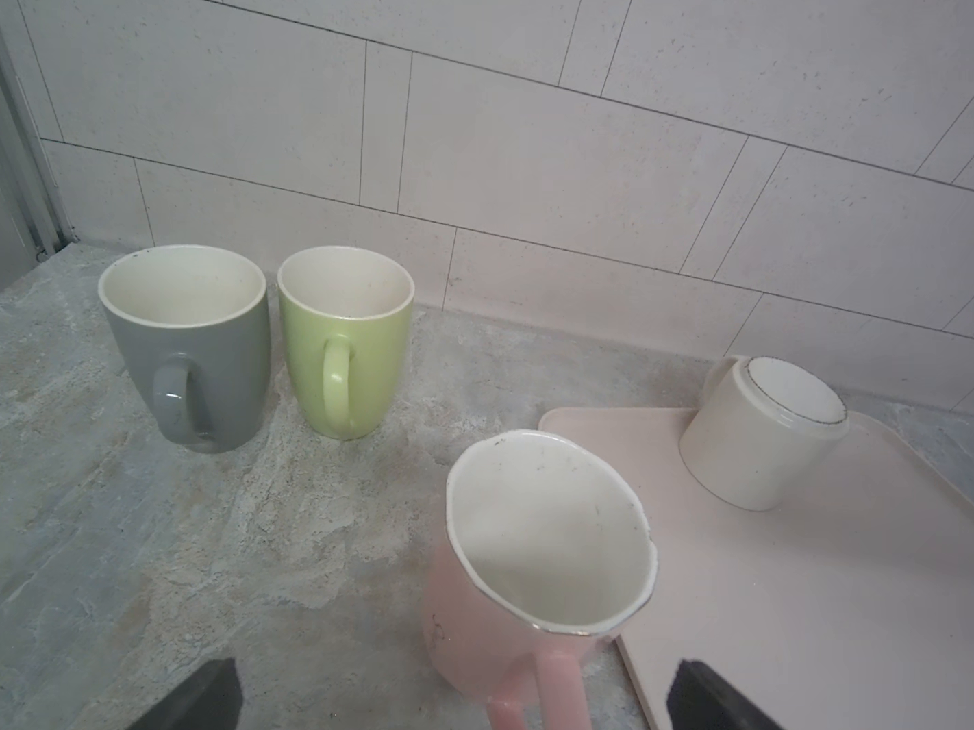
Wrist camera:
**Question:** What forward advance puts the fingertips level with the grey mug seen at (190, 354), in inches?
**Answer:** Along the gripper's pointing direction, the grey mug seen at (190, 354) lies ahead of the fingertips by 6 inches.

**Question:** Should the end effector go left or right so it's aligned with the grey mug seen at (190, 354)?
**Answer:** From the hand's current position, the grey mug seen at (190, 354) is to the left.

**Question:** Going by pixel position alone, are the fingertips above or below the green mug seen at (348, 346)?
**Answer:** In the shot, the fingertips are below the green mug seen at (348, 346).

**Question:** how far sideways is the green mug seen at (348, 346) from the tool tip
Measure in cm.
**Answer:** The horizontal offset in the image from the tool tip to the green mug seen at (348, 346) is 6 centimetres to the left.

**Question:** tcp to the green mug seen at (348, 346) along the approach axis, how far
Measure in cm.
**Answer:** The approach depth from the fingertips to the green mug seen at (348, 346) is about 18 centimetres.

